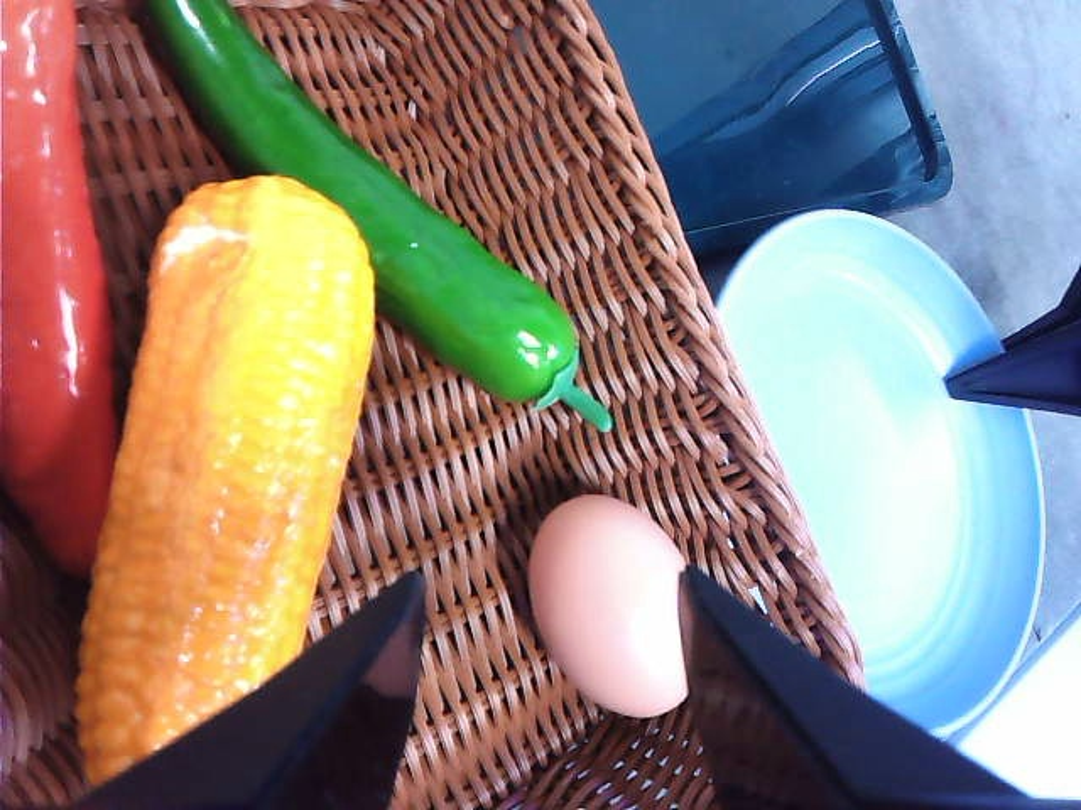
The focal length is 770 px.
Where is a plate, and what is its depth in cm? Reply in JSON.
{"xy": [847, 319], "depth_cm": 34.3}
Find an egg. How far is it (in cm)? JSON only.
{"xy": [605, 566], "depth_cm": 20.0}
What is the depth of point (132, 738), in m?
0.135
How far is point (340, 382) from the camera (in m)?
0.165
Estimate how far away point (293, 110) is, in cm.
19.1
